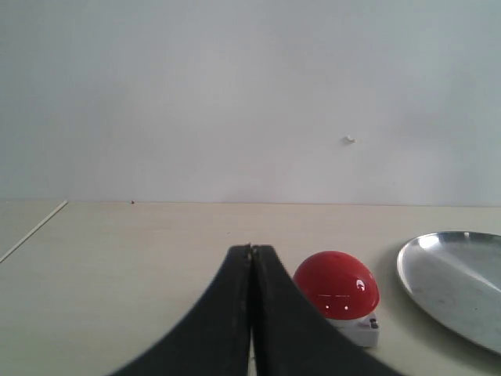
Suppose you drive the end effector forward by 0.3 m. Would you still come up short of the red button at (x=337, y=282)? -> No.
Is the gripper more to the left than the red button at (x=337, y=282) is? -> Yes.
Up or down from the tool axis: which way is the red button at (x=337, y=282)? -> Down.
